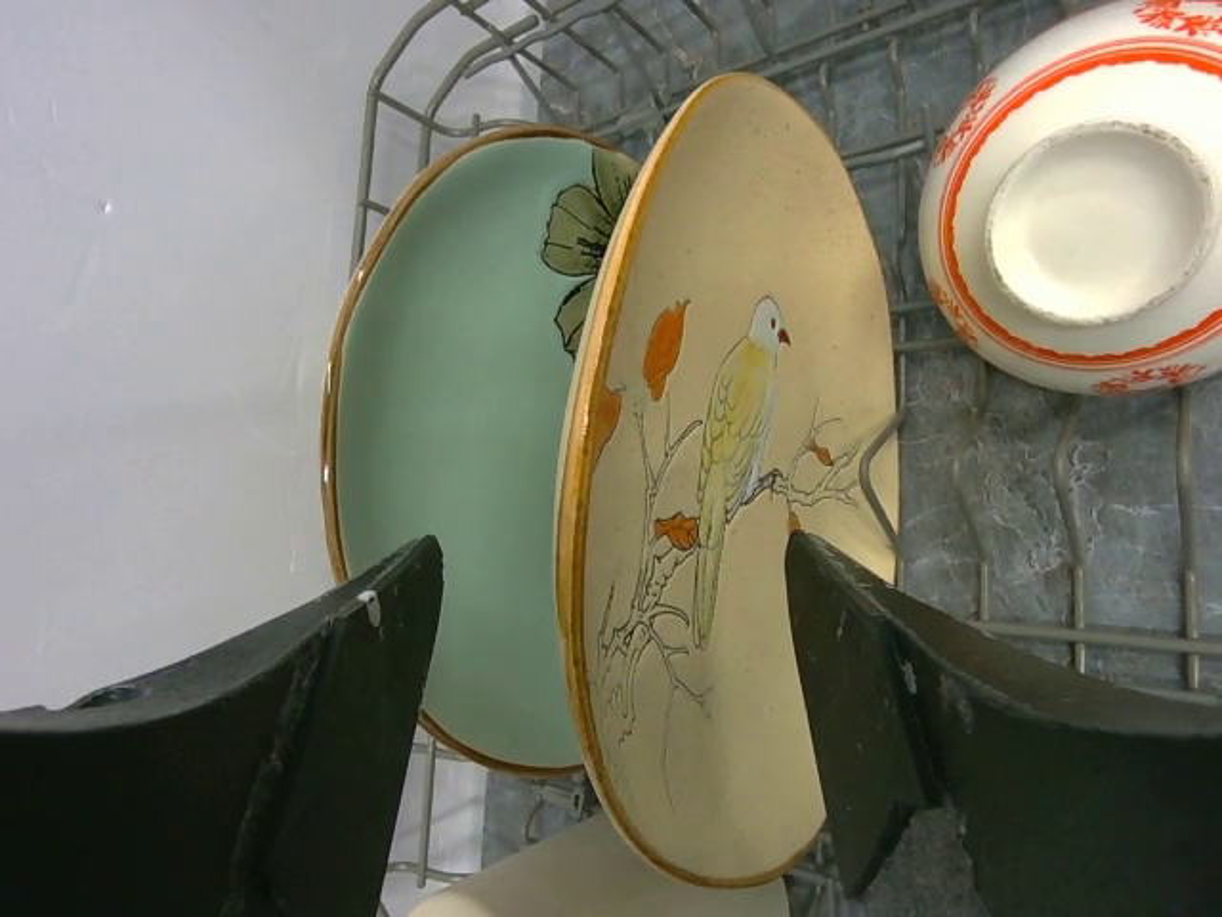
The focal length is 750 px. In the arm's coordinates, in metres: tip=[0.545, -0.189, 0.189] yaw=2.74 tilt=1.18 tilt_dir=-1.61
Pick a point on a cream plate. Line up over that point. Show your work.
Cream plate: pixel (726, 478)
Going straight down, the gripper lands at: (613, 554)
Offset right in the image: about -0.011 m (measured parallel to the ground, though from here the point appears right of the landing spot)
Offset up in the image: about 0.023 m
Image right, in the arm's axes = (cos(yaw), sin(yaw)) = (cos(2.74), sin(2.74)) = (-0.920, 0.391)
Image up, in the arm's axes = (-sin(yaw), cos(yaw)) = (-0.391, -0.920)
Move = offset right * image right + offset up * image up = -0.011 * (-0.920, 0.391) + 0.023 * (-0.391, -0.920) = (0.001, -0.025) m
Goal = tip + move = (0.545, -0.189) + (0.001, -0.025) = (0.546, -0.214) m
Distance to move = sqrt(0.001^2 + (-0.025)^2) = 0.025 m
Lined up before moving (within 0.02 m)? 0.025 >= 0.02, so no
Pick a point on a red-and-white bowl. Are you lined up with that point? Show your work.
Red-and-white bowl: pixel (1079, 191)
Going straight down, the gripper lands at: (613, 554)
Offset right in the image: about 0.073 m
Offset up in the image: about 0.092 m
Image right, in the arm's axes = (cos(yaw), sin(yaw)) = (cos(2.74), sin(2.74)) = (-0.920, 0.391)
Image up, in the arm's axes = (-sin(yaw), cos(yaw)) = (-0.391, -0.920)
Move = offset right * image right + offset up * image up = 0.073 * (-0.920, 0.391) + 0.092 * (-0.391, -0.920) = (-0.103, -0.056) m
Goal = tip + move = (0.545, -0.189) + (-0.103, -0.056) = (0.442, -0.245) m
Distance to move = sqrt((-0.103)^2 + (-0.056)^2) = 0.117 m
Lined up (within 0.02 m)? 0.117 >= 0.02, so no
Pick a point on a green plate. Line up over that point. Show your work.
Green plate: pixel (449, 440)
Going straight down, the gripper lands at: (613, 554)
Offset right in the image: about -0.069 m
Offset up in the image: about 0.034 m
Image right, in the arm's axes = (cos(yaw), sin(yaw)) = (cos(2.74), sin(2.74)) = (-0.920, 0.391)
Image up, in the arm's axes = (-sin(yaw), cos(yaw)) = (-0.391, -0.920)
Move = offset right * image right + offset up * image up = -0.069 * (-0.920, 0.391) + 0.034 * (-0.391, -0.920) = (0.050, -0.058) m
Goal = tip + move = (0.545, -0.189) + (0.050, -0.058) = (0.595, -0.247) m
Distance to move = sqrt(0.050^2 + (-0.058)^2) = 0.077 m
Lined up before moving (within 0.02 m)? 0.077 >= 0.02, so no
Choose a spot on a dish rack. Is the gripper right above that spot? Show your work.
Dish rack: pixel (382, 115)
Going straight down, the gripper lands at: (613, 554)
Offset right in the image: about -0.223 m
Offset up in the image: about 0.233 m
Image right, in the arm's axes = (cos(yaw), sin(yaw)) = (cos(2.74), sin(2.74)) = (-0.920, 0.391)
Image up, in the arm's axes = (-sin(yaw), cos(yaw)) = (-0.391, -0.920)
Move = offset right * image right + offset up * image up = -0.223 * (-0.920, 0.391) + 0.233 * (-0.391, -0.920) = (0.114, -0.302) m
Goal = tip + move = (0.545, -0.189) + (0.114, -0.302) = (0.659, -0.491) m
Distance to move = sqrt(0.114^2 + (-0.302)^2) = 0.323 m
Lined up (within 0.02 m)? 0.323 >= 0.02, so no
